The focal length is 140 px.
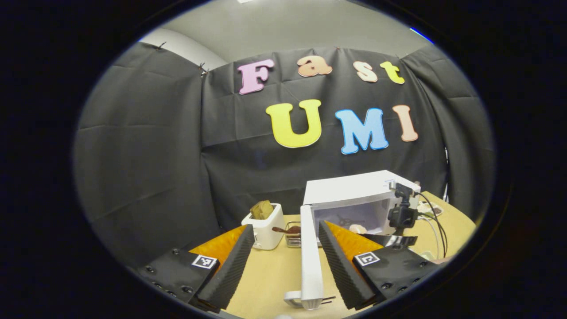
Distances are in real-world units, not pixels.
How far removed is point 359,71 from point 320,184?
1024 millimetres

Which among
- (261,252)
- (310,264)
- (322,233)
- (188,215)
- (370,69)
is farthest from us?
(370,69)

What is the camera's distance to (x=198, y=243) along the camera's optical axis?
0.630 m

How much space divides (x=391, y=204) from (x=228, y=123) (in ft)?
3.316

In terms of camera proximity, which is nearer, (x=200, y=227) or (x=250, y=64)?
(x=200, y=227)

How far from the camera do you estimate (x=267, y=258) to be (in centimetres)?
46.1

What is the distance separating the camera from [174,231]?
1.727 ft

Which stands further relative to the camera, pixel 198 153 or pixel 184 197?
pixel 198 153

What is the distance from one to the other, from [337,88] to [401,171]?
0.804 metres

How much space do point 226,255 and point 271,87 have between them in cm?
104.5

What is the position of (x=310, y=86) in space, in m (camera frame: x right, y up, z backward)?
(0.187, 0.593, -0.837)

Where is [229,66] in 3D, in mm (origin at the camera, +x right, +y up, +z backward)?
(-457, 923, -885)

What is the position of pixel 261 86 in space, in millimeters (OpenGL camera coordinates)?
(-155, 613, -877)

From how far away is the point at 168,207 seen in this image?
1.796ft

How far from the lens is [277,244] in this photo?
547mm

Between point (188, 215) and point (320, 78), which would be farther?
point (320, 78)

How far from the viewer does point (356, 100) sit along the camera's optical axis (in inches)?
31.34

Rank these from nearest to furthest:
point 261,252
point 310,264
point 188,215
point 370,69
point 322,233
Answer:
point 322,233 → point 310,264 → point 261,252 → point 188,215 → point 370,69

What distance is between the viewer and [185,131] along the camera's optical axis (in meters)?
0.721

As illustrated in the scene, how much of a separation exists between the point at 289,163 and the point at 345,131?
1.377ft

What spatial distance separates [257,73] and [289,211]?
114.9 cm

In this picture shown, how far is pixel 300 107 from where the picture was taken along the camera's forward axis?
2.783 ft

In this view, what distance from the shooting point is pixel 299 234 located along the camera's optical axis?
495 mm
